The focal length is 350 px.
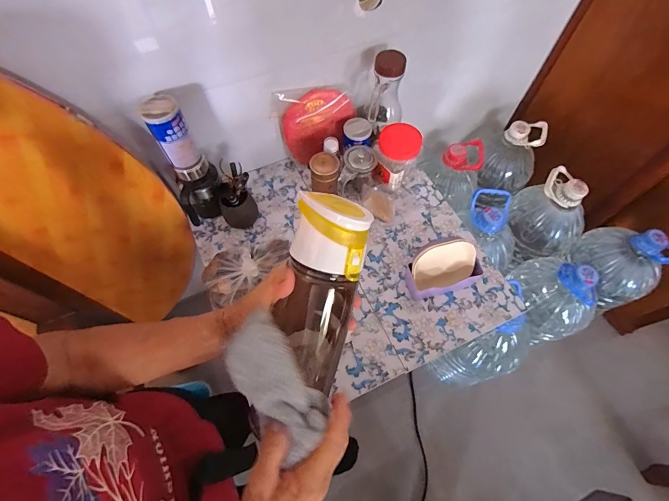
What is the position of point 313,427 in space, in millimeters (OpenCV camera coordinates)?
(-18, 155, 305)

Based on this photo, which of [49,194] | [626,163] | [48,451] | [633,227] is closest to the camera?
[48,451]

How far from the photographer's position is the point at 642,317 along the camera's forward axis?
1.139 m

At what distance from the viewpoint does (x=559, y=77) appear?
104.2 centimetres

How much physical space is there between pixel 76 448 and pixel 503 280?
76.3 cm

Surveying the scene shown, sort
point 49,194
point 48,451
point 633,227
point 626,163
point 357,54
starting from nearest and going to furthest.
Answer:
1. point 48,451
2. point 49,194
3. point 357,54
4. point 626,163
5. point 633,227

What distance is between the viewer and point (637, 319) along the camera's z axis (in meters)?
1.156

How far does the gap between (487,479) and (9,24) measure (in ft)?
5.124

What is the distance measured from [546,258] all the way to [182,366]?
3.428 ft

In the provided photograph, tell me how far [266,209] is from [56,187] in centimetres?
40.9

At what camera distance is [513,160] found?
116.4cm

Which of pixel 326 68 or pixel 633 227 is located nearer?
pixel 326 68

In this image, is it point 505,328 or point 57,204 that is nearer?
point 57,204

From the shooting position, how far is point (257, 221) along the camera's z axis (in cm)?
84.4

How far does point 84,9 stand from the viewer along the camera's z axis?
0.529m

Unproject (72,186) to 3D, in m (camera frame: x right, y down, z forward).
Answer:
(-0.502, -0.122, 0.670)

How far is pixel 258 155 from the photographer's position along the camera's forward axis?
0.881 m

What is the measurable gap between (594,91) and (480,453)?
3.919ft

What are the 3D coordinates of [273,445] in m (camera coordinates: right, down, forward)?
(-0.053, 0.170, 0.303)

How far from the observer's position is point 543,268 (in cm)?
94.6

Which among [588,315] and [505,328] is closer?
[505,328]

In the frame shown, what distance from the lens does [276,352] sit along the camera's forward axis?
295mm

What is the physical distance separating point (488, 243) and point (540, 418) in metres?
0.896
